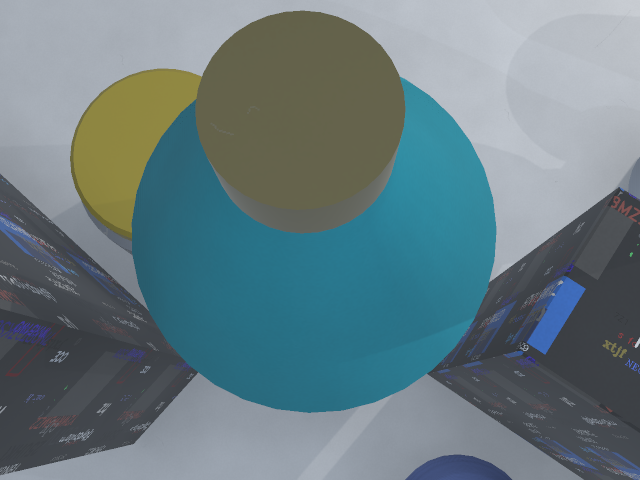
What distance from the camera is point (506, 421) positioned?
1.239 ft

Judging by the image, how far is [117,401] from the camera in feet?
0.994

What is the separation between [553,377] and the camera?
8.29 inches

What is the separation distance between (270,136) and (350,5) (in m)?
0.363

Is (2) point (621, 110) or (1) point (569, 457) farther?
(2) point (621, 110)

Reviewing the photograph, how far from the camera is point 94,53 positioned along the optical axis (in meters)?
0.449

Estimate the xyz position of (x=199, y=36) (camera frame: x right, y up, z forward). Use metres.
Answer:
(-0.069, 0.117, 0.450)

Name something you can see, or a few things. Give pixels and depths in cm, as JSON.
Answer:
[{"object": "bottle", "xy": [312, 221], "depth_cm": 11.6}]

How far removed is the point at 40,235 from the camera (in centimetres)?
32.5

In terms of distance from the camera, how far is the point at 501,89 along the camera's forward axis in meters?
0.440

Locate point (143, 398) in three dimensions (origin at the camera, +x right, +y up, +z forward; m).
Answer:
(-0.077, -0.069, 0.341)

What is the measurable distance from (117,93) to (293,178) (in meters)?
0.241

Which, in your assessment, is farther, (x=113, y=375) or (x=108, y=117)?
(x=108, y=117)

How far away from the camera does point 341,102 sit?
0.366 ft

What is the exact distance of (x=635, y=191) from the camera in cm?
41.3

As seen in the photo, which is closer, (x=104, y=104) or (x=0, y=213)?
(x=0, y=213)

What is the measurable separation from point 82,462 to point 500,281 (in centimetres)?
23.1

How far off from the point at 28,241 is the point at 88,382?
62 mm
